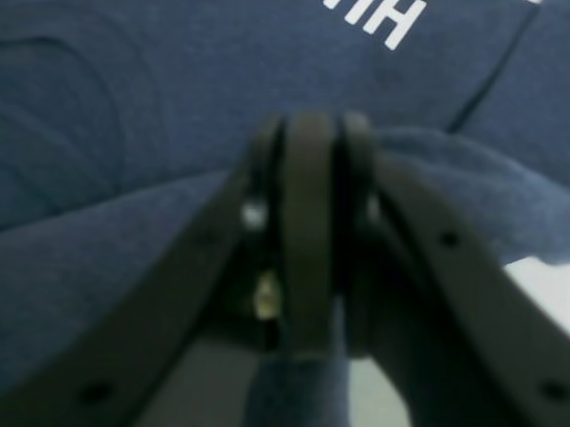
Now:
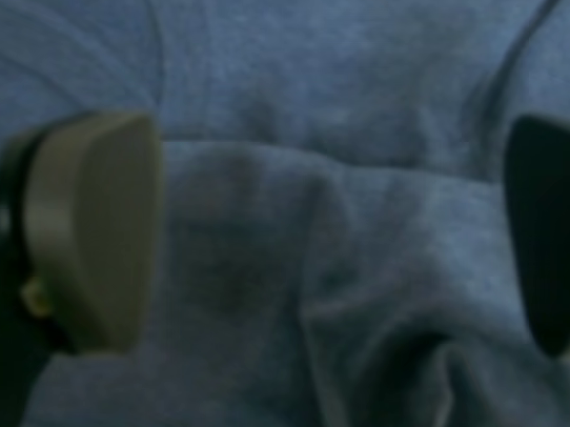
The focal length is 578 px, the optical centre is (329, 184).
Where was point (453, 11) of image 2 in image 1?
[385, 115]
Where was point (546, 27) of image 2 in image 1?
[464, 132]
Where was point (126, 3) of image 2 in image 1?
[94, 105]
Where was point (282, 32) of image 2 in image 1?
[234, 131]
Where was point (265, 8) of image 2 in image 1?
[220, 111]
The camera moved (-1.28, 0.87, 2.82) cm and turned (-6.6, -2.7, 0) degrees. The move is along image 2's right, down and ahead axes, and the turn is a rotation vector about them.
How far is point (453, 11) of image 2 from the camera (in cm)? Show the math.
Same point in image 1: (385, 115)
Lens distortion: small
Corrected for the turn = (385, 115) rotated by (6.6, 2.7, 0) degrees = (414, 46)
Parallax in x = 414 - 453 = -39 px
Pixels from centre = 414 - 329 = 85 px
Depth = (focal length · move right - pixels from centre · move ahead) / parallax = (578 · (-1.28) - 85 · 2.82) / (-39) = (-739.84 - 239.7) / (-39) = -979.54 / (-39) = 25.1 cm
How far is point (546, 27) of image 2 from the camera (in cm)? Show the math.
Same point in image 1: (464, 132)
Lens distortion: small
Corrected for the turn = (464, 132) rotated by (6.6, 2.7, 0) degrees = (496, 63)
Parallax in x = 496 - 546 = -50 px
Pixels from centre = 496 - 329 = 167 px
Depth = (focal length · move right - pixels from centre · move ahead) / parallax = (578 · (-1.28) - 167 · 2.82) / (-50) = (-739.84 - 470.94) / (-50) = -1210.78 / (-50) = 24.2 cm
